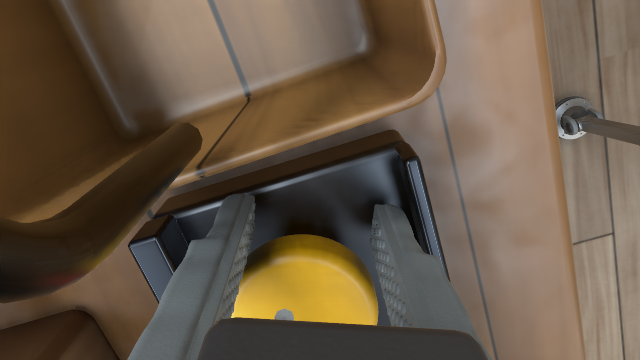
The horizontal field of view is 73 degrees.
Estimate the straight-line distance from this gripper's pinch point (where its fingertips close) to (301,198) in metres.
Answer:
0.010

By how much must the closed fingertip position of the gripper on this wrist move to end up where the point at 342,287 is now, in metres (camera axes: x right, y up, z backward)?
(0.010, -0.021, 0.023)

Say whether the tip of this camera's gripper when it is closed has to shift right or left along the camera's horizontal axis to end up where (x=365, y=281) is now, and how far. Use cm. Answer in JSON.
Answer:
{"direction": "right", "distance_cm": 1.8}

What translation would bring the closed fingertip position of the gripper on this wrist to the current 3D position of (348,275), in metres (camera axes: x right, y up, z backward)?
(0.012, -0.017, 0.024)

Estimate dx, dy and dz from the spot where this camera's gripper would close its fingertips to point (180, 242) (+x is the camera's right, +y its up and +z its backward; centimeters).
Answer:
(-5.3, -1.0, -0.4)

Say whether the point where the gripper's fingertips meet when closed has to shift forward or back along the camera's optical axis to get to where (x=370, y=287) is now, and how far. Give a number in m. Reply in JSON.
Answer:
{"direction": "back", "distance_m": 0.020}

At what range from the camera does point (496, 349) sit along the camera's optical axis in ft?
0.762

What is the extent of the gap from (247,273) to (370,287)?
4.2cm

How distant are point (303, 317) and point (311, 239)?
0.027m

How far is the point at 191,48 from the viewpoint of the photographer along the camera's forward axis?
0.173 meters

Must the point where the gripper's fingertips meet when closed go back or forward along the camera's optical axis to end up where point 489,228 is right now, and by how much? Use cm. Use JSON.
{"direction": "forward", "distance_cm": 3.9}

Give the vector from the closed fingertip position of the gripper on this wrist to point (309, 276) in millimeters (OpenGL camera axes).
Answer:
(-1, -17, 24)

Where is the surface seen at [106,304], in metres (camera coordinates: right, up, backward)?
(-0.108, -0.063, -0.219)

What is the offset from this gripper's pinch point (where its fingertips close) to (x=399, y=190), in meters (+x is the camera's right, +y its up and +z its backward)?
(0.034, 0.011, -0.004)

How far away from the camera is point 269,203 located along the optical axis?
0.568 ft

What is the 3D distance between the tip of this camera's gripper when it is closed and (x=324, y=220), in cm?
0.9

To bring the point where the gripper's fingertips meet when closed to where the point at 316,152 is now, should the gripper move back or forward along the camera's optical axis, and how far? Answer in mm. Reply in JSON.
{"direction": "forward", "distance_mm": 19}

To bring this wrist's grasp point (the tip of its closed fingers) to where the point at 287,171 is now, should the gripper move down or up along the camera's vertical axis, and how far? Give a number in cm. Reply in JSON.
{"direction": "up", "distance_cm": 1.9}

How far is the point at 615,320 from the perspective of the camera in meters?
1.187
